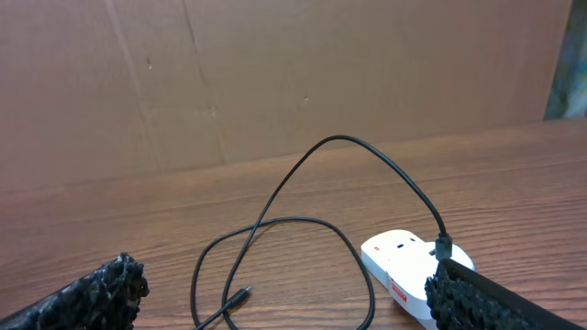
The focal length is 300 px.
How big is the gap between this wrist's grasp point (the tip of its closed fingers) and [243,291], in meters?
0.247

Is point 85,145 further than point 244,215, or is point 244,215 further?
point 85,145

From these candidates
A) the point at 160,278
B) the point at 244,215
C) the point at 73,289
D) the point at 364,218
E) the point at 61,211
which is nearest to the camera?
the point at 73,289

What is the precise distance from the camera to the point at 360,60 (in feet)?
1.838

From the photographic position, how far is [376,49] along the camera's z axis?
55.0cm

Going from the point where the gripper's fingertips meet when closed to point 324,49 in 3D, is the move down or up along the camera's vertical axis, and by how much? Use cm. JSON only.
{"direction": "up", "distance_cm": 24.8}

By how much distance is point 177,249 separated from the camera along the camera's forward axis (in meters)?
0.407

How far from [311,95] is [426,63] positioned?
22.5cm

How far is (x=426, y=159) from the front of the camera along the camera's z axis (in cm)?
52.7

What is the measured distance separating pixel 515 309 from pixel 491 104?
2.127 ft

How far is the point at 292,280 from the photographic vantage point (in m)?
0.329

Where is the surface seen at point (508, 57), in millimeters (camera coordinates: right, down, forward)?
(406, -199, 549)

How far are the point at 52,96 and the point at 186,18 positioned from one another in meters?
0.330

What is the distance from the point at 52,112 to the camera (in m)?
0.617

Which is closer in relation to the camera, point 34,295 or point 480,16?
point 34,295

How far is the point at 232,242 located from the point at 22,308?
0.255 m

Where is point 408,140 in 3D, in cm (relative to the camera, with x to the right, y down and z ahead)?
(24.2, -4.7, 61.0)

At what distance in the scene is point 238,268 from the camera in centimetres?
35.8

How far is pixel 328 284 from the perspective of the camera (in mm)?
317

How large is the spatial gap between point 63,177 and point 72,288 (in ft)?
2.525

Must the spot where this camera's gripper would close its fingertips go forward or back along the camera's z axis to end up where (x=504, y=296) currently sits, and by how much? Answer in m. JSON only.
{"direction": "back", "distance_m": 0.027}

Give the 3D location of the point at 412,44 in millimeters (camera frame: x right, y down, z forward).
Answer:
(224, -220, 545)

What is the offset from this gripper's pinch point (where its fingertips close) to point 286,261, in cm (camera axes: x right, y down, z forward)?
(-0.5, 8.2, 26.1)

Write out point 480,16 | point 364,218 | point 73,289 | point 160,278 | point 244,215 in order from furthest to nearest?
point 480,16 → point 244,215 → point 364,218 → point 160,278 → point 73,289

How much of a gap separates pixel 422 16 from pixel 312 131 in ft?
0.943

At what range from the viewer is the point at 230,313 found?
0.991ft
